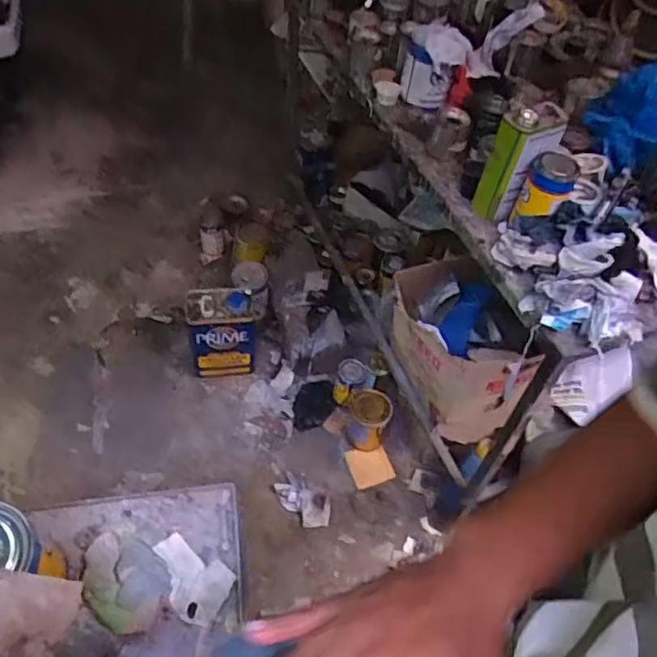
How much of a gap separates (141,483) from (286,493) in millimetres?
344

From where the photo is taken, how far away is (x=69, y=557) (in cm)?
66.6

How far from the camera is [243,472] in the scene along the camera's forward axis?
1.458 m

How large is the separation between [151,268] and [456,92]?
3.353ft

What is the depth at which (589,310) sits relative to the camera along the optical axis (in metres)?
0.885

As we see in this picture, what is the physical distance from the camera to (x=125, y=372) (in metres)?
1.611

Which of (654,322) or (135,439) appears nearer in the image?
(654,322)

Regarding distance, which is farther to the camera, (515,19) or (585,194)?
(515,19)

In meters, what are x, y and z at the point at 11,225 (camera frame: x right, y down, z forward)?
(-1.109, -0.361, 2.109)

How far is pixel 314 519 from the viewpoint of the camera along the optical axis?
1402 millimetres

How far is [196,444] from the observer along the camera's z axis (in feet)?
5.072

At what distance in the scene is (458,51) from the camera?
118.2 cm

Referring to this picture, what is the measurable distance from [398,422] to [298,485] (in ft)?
1.011

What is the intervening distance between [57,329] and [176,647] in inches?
49.81

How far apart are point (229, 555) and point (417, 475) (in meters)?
0.921

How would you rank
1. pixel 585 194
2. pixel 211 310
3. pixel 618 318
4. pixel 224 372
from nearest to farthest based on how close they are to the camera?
pixel 618 318, pixel 585 194, pixel 211 310, pixel 224 372

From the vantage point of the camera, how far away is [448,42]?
116.0 cm

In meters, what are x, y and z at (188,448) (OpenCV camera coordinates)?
(-0.355, 0.306, 1.533)

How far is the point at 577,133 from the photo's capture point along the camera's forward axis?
1110 millimetres

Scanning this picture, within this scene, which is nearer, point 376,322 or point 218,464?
point 218,464

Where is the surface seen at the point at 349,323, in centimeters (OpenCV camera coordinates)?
(6.0, -1.5, 167.5)

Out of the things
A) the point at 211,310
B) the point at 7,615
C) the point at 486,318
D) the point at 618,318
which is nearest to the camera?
the point at 7,615

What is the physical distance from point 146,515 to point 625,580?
526 millimetres
